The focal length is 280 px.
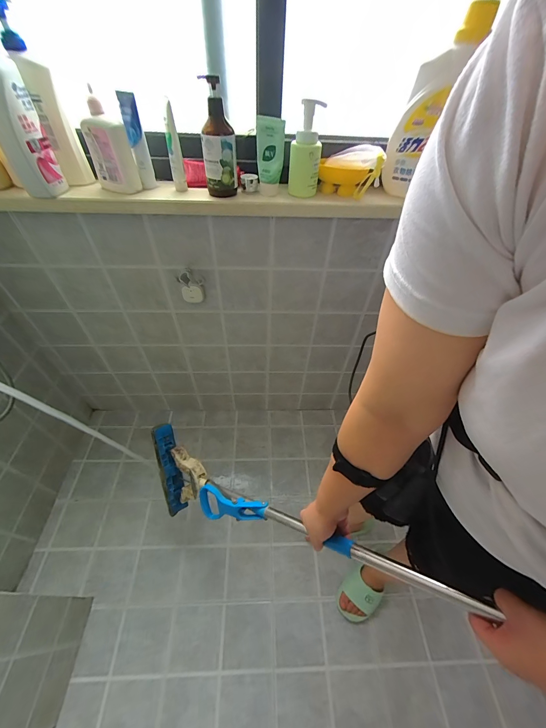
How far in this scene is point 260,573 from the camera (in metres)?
0.91

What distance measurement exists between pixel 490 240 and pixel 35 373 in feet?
4.14

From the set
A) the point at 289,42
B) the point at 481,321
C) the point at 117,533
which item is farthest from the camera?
the point at 117,533

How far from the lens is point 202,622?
834mm

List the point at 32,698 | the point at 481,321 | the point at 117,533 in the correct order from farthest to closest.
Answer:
the point at 117,533, the point at 32,698, the point at 481,321

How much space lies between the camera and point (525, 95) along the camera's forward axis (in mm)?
121

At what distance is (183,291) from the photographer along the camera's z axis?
78.1 centimetres

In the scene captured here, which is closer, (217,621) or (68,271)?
(68,271)

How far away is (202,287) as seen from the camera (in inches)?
30.89

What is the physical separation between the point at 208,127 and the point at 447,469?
700 millimetres

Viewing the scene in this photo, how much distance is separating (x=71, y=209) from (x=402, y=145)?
71.7 cm

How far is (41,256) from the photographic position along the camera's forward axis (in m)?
0.70

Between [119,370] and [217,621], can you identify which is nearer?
[217,621]

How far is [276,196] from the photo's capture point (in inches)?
24.59

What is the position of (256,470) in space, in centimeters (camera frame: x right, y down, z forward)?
(-6.6, 42.5, 111.7)

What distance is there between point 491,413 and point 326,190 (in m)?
0.64

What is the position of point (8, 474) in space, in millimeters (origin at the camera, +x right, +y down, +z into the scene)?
(-784, 328, 832)

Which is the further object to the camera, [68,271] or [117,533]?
[117,533]

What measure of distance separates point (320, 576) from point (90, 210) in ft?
3.86

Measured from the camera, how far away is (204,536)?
38.11 inches

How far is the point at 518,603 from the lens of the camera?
0.31m

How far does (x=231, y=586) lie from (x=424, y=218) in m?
1.08

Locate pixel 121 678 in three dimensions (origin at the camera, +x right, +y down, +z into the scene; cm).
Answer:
(-40.7, 84.8, 75.6)
